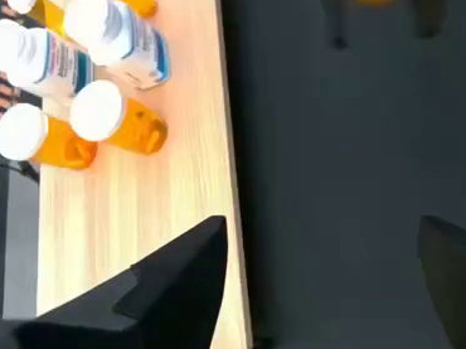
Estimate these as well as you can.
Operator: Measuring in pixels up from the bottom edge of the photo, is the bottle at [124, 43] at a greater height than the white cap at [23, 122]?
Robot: Yes
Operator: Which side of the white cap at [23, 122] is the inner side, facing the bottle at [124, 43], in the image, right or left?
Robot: Right
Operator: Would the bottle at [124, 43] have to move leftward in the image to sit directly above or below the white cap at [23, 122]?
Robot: Yes
